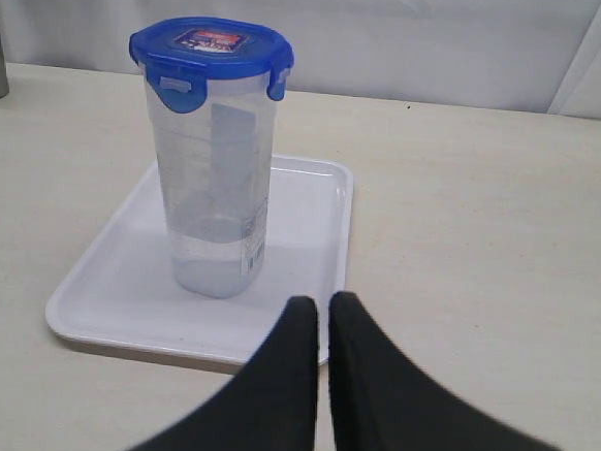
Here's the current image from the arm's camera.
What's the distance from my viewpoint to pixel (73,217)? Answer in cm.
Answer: 44.8 centimeters
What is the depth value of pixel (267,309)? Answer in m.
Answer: 0.377 meters
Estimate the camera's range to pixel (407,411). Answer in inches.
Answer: 2.7 inches
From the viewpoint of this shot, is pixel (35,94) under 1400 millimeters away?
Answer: Yes
